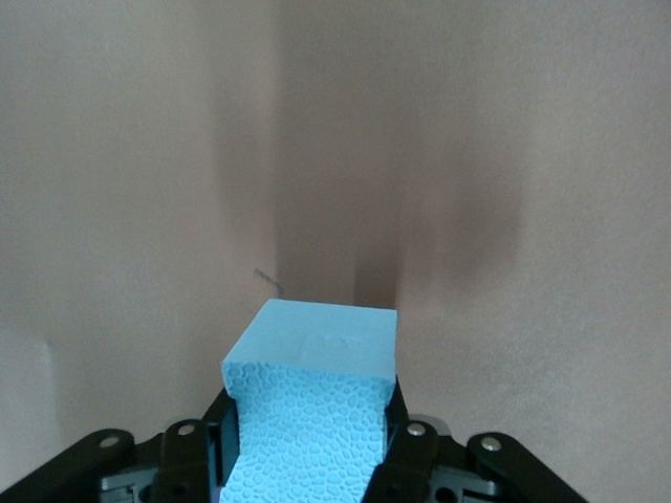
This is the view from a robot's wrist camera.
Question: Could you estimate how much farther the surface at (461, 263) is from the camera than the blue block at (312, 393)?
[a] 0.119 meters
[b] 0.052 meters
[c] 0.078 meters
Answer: [b] 0.052 meters

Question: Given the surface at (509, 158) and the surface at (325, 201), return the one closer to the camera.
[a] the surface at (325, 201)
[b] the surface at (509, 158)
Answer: [b] the surface at (509, 158)

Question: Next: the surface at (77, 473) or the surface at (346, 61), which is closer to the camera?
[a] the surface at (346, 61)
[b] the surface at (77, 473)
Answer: [b] the surface at (77, 473)

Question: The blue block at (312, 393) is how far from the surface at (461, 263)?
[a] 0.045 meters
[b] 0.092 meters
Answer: [b] 0.092 meters

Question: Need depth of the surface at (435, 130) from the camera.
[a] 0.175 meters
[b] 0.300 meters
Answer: [a] 0.175 meters

